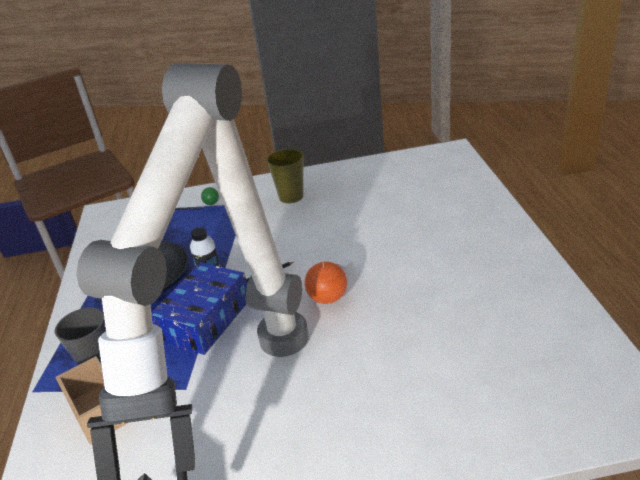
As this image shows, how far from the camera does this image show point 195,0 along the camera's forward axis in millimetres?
3976

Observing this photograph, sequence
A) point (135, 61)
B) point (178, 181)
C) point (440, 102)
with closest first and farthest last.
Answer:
point (178, 181) → point (440, 102) → point (135, 61)

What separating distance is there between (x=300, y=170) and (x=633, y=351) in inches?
30.19

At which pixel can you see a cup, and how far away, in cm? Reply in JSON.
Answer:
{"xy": [288, 174], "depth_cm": 139.7}

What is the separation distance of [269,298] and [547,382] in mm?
446

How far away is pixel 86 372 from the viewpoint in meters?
1.01

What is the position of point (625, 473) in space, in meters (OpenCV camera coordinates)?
(0.878, 0.671, 1.787)

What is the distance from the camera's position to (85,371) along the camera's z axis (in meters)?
1.01

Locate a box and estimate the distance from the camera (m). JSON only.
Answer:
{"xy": [201, 307], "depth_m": 1.075}

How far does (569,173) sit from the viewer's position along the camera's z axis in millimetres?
3122

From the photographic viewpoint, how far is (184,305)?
1.08 m

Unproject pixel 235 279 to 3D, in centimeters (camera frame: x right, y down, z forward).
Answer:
(-15.3, 7.2, 112.9)

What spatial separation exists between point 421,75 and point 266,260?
128.37 inches

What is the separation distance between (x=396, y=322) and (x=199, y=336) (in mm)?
340

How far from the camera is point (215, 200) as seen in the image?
1.47m

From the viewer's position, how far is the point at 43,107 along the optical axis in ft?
8.75

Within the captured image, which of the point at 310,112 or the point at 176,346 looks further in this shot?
the point at 310,112

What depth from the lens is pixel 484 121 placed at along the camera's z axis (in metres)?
3.71

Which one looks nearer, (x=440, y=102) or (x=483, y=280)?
(x=483, y=280)
